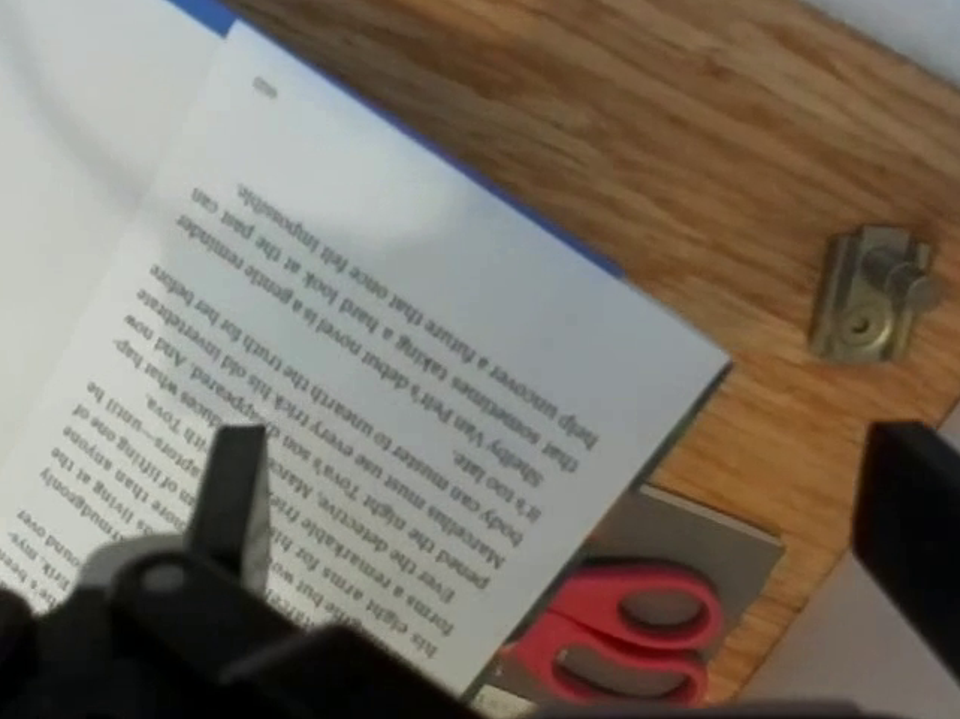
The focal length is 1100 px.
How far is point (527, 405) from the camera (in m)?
0.175
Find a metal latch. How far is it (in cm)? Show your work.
Position in the image: (868, 308)
Opposite edges: (862, 363), (892, 225)
Size in the image = sqrt((892 - 862)^2 + (363 - 225)^2) = 141 px
Real size: about 3.5 cm
Depth = focal length * real size / size in the image = 1100 * 3.5 / 141 = 27.3 cm
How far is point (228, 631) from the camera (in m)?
0.105
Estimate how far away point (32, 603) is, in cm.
21.6
